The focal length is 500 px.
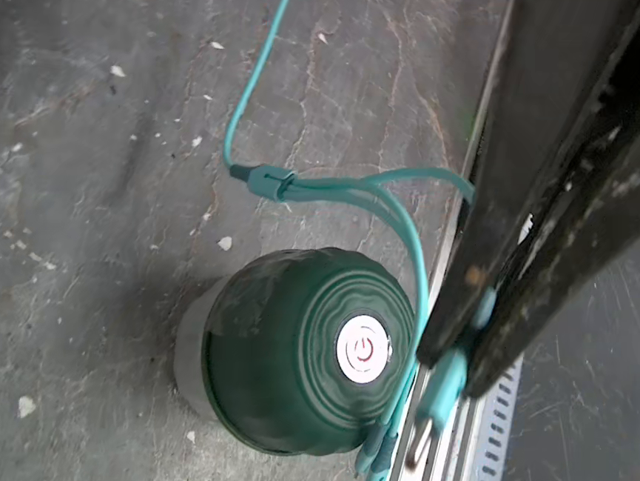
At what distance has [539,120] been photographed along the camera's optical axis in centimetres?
7.4

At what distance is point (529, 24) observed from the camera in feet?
0.235

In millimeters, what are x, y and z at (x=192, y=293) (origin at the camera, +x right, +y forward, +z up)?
(-64, 290, -27)

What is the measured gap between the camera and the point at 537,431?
1.378ft

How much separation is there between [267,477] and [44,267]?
5.92 inches

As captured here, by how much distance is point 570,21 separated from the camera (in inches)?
2.68

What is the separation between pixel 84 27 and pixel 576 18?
27.2 centimetres

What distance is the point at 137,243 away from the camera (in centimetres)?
28.1

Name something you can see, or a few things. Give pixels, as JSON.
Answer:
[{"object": "teal cable", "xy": [268, 43]}]

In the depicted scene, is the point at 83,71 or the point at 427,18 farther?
the point at 427,18

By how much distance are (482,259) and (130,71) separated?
258 millimetres

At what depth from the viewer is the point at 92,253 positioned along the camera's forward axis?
270mm

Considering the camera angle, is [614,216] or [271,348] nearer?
[614,216]

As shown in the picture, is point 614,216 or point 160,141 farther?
point 160,141

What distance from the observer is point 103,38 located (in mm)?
290

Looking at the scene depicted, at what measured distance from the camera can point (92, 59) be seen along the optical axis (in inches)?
11.23

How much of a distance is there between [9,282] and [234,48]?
167mm

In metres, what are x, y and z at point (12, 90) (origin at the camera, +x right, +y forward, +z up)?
(-0.132, 0.266, 0.062)
